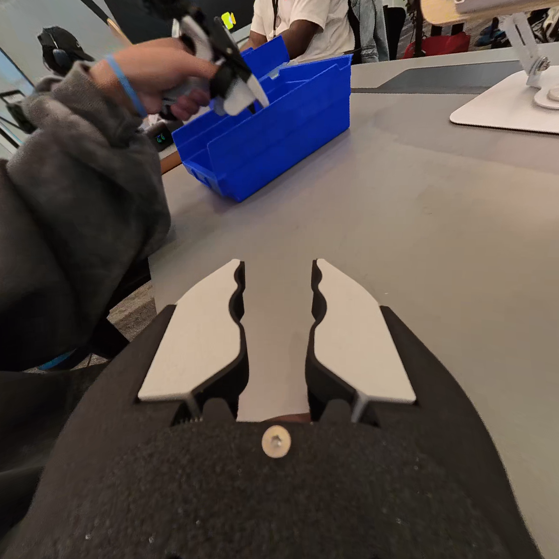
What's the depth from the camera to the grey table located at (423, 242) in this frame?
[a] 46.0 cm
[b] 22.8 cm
[b]

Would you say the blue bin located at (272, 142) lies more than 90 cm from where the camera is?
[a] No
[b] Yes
[a]

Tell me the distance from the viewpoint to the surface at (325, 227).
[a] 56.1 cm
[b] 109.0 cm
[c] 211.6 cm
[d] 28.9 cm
[d]

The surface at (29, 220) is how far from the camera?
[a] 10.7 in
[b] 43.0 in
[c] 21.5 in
[a]

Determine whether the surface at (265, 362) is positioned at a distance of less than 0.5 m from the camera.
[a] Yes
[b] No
[a]

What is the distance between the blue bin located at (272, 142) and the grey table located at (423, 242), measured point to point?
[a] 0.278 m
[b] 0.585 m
[a]

